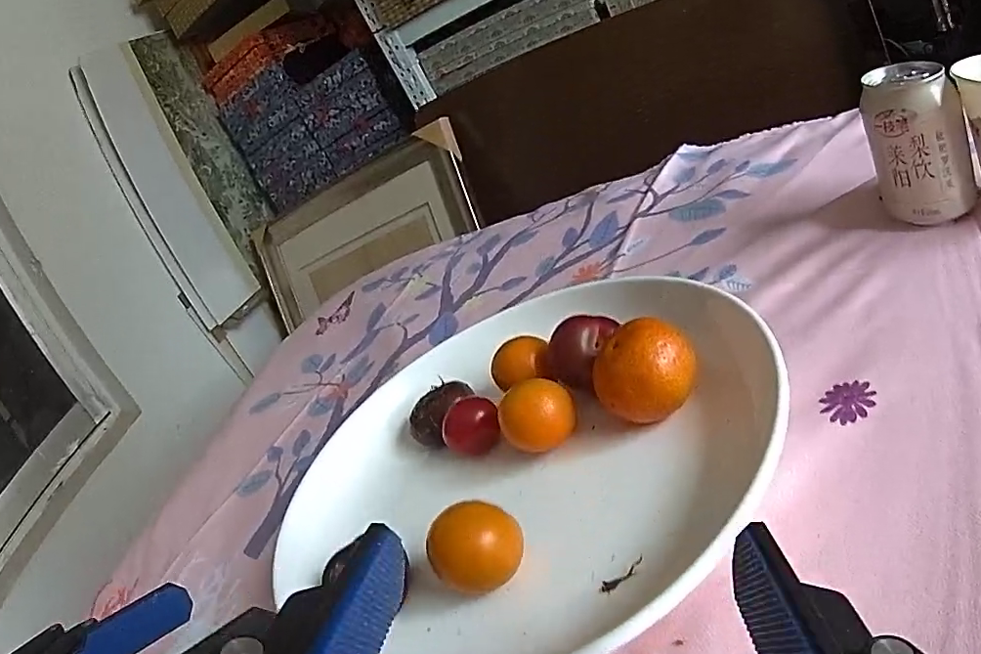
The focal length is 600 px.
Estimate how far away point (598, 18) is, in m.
1.016
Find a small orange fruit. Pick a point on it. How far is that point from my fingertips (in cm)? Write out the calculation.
Where the fingertips would meet: at (575, 545), depth ≈ 12.9 cm
Small orange fruit: at (470, 544), depth ≈ 21.0 cm
Forward = object depth − fingertip depth = 21.0 − 12.9 = 8.1 cm
Right of the fingertips ≈ -3.7 cm
Down from the fingertips ≈ 2.3 cm
Distance = √(forward² + right² + down²) = √(8.1² + (-3.7)² + 2.3²) = 9.2 cm
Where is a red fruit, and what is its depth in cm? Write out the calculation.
Position in the image: (470, 429)
Edge pixels: (471, 396), (471, 456)
Size in pixels = 456 − 396 = 60 px
Actual size ≈ 3.0 cm
Distance from the camera = focal length × actual size ÷ size in pixels = 600 × 3.0 ÷ 60 = 30.0 cm
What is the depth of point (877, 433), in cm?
21.5
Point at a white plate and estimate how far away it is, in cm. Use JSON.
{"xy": [665, 496], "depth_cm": 23.3}
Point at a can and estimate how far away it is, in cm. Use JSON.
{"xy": [910, 107], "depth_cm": 26.5}
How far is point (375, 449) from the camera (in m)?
0.340
